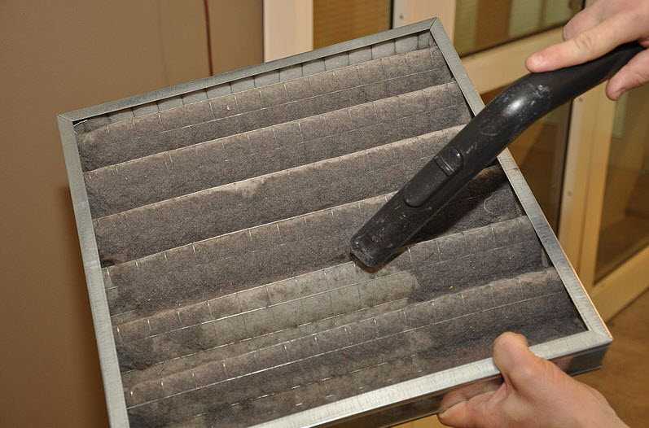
Tell me how wide the crevice tool is. In millimetres, please. Leave out the unit.
Answer: 37
Estimate the distance between the camera and the crevice tool. In millimetres, please. Leave out the unit.
Answer: 1010
